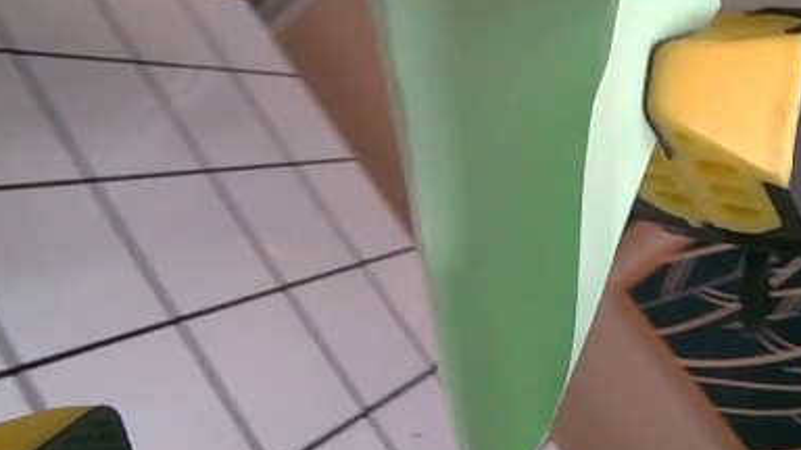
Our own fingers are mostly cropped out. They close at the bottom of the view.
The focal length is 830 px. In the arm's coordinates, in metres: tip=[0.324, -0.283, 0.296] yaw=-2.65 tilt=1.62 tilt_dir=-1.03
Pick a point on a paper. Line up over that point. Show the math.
Paper: at (522, 19)
Spot straight below the gripper: below the picture
Error right in the picture ≈ -0.027 m
Error up in the picture ≈ 0.058 m
Picture right, in the arm's axes = (cos(yaw), sin(yaw)) = (cos(-2.65), sin(-2.65)) = (-0.882, -0.472)
Picture up, in the arm's axes = (-sin(yaw), cos(yaw)) = (0.472, -0.882)
Move = error right × picture right + error up × picture up = -0.027 × (-0.882, -0.472) + 0.058 × (0.472, -0.882) = (0.051, -0.038) m
Target = tip + move = (0.324, -0.283) + (0.051, -0.038) = (0.375, -0.321) m
Length of the move = √(0.051² + (-0.038)²) = 0.064 m
Lined up already (within 0.02 m)? 0.064 ≥ 0.02, so no
